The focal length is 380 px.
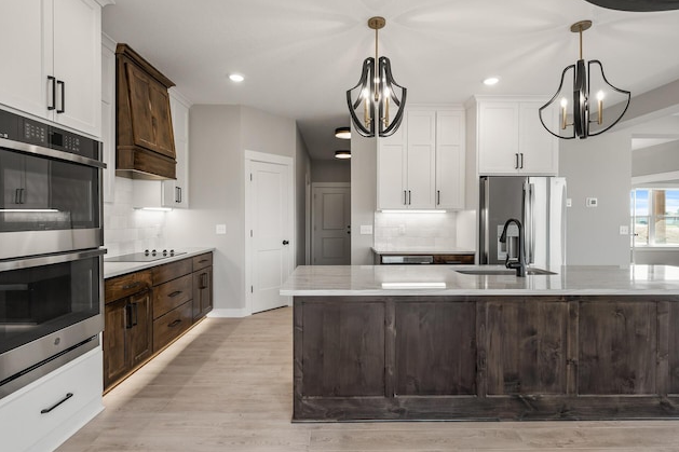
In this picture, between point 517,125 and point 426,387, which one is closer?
point 426,387

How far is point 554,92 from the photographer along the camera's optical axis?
4249mm

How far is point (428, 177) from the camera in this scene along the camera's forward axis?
475cm

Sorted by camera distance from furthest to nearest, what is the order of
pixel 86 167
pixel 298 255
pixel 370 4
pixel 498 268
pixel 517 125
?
pixel 298 255, pixel 517 125, pixel 498 268, pixel 370 4, pixel 86 167

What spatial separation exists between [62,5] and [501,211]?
4.13m

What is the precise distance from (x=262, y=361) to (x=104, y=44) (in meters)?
2.86

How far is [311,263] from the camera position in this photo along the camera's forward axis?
8156 mm

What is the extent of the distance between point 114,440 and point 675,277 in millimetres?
3505

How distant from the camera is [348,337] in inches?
88.7

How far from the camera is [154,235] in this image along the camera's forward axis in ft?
14.5

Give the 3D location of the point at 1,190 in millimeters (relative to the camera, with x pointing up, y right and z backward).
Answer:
(151, -1432, -1631)

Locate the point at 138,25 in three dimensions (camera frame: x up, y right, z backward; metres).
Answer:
(1.48, -1.48, -2.84)

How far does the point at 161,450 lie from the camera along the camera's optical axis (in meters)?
2.03

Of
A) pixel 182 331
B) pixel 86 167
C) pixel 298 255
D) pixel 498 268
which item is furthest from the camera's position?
pixel 298 255

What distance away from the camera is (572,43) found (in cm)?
312

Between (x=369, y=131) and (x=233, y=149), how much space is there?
107 inches

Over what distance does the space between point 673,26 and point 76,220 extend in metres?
4.23

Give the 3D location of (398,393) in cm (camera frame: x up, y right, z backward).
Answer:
(-99, 35, -227)

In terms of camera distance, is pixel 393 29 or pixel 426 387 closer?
pixel 426 387

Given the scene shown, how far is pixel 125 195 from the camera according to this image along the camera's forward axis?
3.78 meters

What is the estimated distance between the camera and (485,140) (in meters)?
4.45

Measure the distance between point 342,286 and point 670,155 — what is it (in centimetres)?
794

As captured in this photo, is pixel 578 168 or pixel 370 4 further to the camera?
pixel 578 168
